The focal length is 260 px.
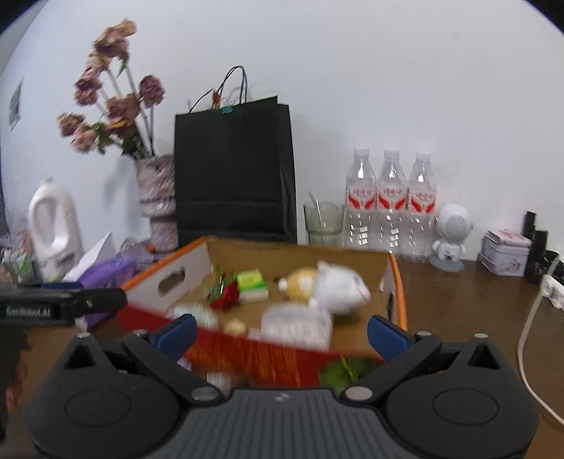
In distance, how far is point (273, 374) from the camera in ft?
0.747

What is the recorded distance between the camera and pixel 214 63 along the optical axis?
0.513 meters

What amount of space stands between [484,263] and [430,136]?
1.003 ft

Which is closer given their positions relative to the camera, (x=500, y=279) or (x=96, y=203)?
(x=500, y=279)

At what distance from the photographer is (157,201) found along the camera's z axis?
569 millimetres

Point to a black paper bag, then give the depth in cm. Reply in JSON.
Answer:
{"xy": [234, 173], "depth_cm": 49.3}

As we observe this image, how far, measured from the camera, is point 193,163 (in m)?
0.509

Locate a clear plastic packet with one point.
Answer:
[296,323]

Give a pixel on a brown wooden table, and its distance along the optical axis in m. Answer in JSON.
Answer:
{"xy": [458, 300], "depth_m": 0.360}

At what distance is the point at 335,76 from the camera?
0.458 metres

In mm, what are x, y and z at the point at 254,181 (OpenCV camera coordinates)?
(-55, -138, 483)

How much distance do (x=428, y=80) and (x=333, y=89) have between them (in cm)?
21.0

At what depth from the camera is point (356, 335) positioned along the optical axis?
311 mm

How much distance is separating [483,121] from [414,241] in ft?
1.064

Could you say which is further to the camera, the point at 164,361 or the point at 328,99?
the point at 328,99

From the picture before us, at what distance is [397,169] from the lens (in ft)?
1.531

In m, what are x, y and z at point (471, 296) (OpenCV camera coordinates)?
(0.325, 0.073, 0.366)

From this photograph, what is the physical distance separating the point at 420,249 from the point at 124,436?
1.889 ft

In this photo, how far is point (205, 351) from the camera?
24.5 cm

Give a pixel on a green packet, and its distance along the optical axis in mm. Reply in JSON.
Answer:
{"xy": [251, 284], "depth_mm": 405}

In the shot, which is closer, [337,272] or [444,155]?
[337,272]
